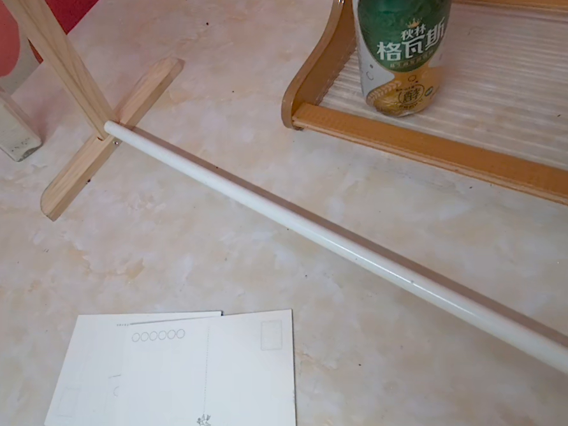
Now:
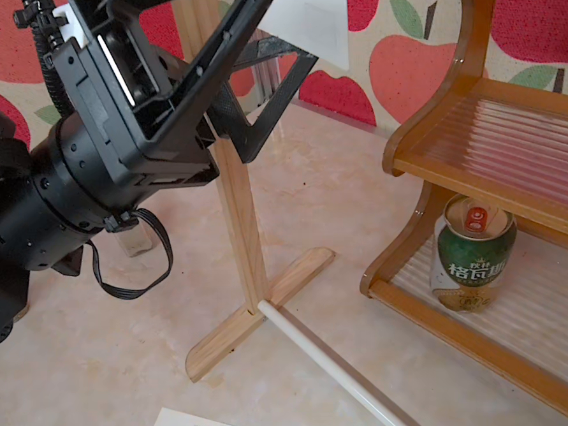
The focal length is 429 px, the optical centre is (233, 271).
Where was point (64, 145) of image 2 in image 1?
moved
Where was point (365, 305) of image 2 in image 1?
[293, 139]
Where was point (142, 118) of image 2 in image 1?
moved
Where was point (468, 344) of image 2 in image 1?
[414, 144]
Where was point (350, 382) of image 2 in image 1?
[284, 226]
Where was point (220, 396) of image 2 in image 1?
[142, 284]
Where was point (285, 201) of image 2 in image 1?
[188, 49]
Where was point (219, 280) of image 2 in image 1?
[124, 158]
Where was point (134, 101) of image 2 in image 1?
moved
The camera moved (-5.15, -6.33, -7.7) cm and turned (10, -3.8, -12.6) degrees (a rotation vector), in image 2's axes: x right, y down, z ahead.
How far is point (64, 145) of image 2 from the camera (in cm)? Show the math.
Match in image 1: it moved, so can't triangulate
Depth ~ 20.6 cm
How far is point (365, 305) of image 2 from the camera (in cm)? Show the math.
Match in image 1: (293, 139)
Lens distortion: small, but non-square pixels can throw off triangulation
Depth ~ 49.3 cm
